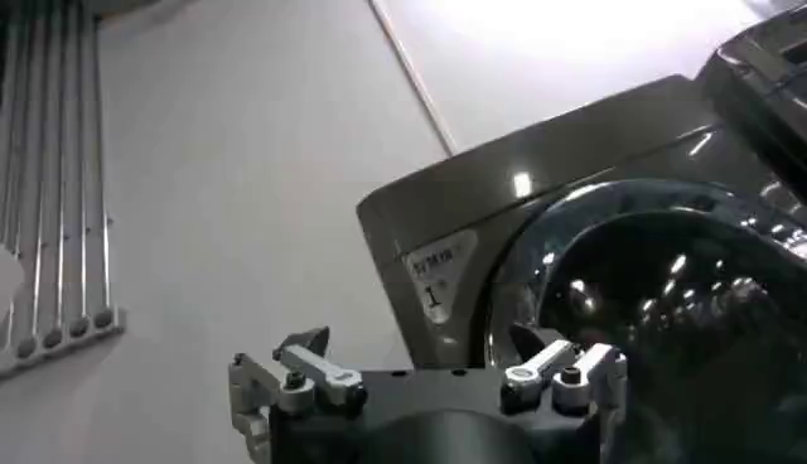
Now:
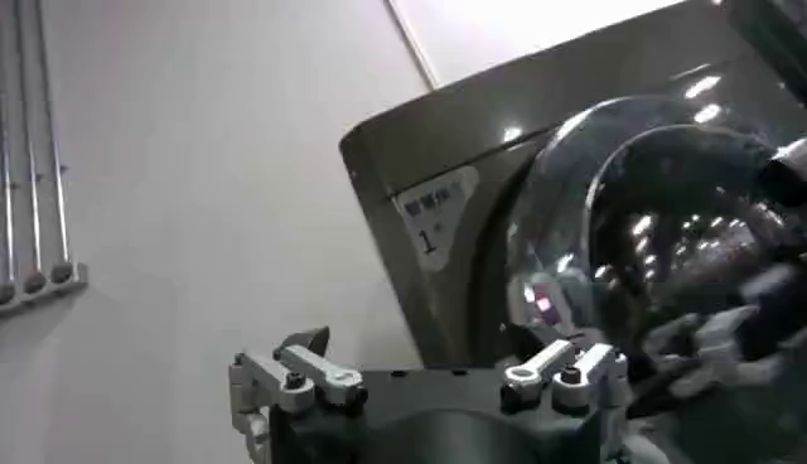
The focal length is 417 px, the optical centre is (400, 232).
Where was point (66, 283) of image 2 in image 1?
[107, 328]
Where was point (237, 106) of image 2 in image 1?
[266, 164]
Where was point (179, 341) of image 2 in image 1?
[207, 384]
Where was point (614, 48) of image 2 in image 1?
[599, 121]
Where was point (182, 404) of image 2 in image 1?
[207, 446]
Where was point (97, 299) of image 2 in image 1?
[134, 344]
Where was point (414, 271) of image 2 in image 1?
[421, 323]
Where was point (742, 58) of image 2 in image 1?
[715, 128]
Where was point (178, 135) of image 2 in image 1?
[212, 191]
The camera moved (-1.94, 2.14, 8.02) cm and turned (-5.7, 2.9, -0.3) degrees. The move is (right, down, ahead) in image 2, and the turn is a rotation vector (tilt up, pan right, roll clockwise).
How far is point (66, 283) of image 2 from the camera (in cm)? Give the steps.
Match in image 1: (107, 328)
Lens distortion: small
Corrected for the turn = (107, 328) rotated by (5.7, -2.9, 0.3) degrees = (80, 286)
Parallax in x = 80 − 66 = 14 px
Pixels from centre = 80 − 400 = -320 px
Depth = (focal length × move right − pixels from centre × move ahead) ÷ parallax = (417 × (-1.94) − (-320) × 8.02) ÷ 14 = (-808.98 − (-2566.4)) ÷ 14 = 1757.42 ÷ 14 = 125.5 cm
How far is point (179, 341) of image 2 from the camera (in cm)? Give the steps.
Match in image 1: (207, 384)
Lens distortion: small
Corrected for the turn = (207, 384) rotated by (5.7, -2.9, 0.3) degrees = (186, 341)
Parallax in x = 186 − 179 = 7 px, too small to triangulate
Depth by eye ≈ 123.2 cm
